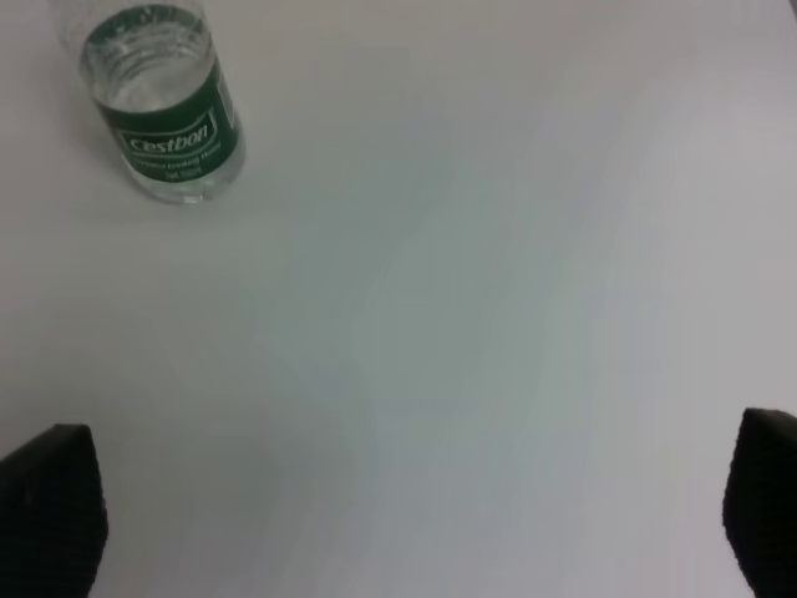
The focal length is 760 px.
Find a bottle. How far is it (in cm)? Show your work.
Position in the image: (163, 112)
Opposite edges: (99, 109), (221, 70)
Span in the image = √((221 − 99)² + (109 − 70)²) = 128 px
True span ≈ 5.2 cm
Depth = focal length × true span ÷ span in the image = 760 × 5.2 ÷ 128 = 30.9 cm
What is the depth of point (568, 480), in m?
0.317
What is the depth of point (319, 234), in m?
0.367
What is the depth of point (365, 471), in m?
0.315
